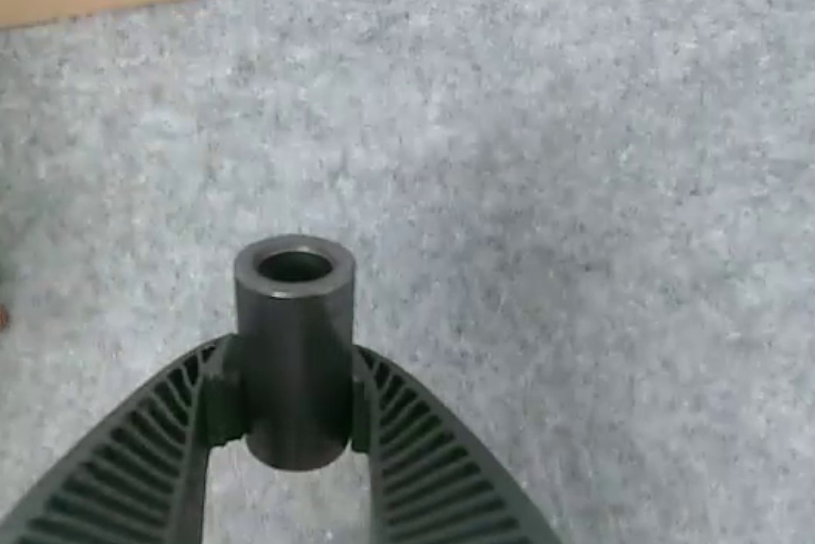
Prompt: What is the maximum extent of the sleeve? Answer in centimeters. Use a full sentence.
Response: At full length, the sleeve measures close to 4.3 centimetres.

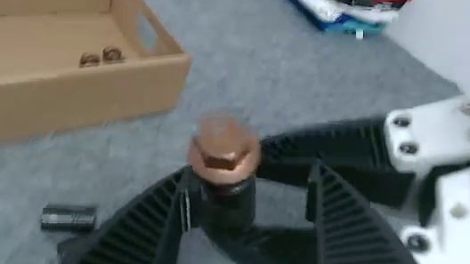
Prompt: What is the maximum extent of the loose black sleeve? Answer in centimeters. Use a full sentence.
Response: At full length, the loose black sleeve measures close to 3.6 centimetres.

